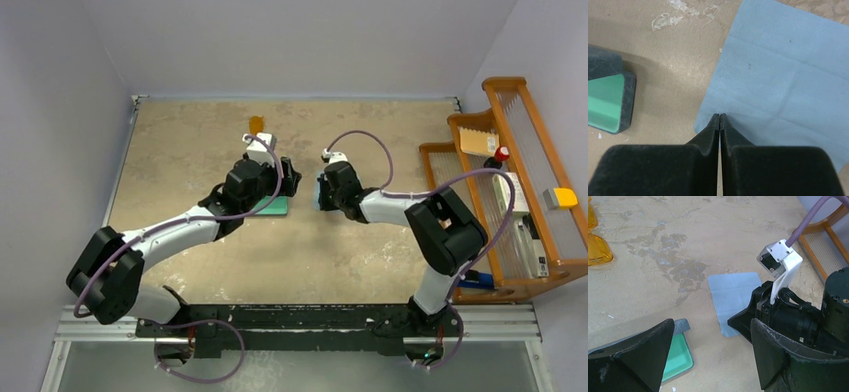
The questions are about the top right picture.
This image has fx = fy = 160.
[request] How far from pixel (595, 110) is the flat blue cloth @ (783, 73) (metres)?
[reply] 0.207 metres
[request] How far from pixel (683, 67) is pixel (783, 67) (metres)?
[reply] 0.093 metres
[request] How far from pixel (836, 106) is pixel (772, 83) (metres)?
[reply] 0.055 metres
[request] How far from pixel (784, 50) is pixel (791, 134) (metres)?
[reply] 0.074 metres
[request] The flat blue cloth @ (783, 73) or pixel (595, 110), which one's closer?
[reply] the flat blue cloth @ (783, 73)
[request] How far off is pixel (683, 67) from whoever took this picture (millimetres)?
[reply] 156 millimetres
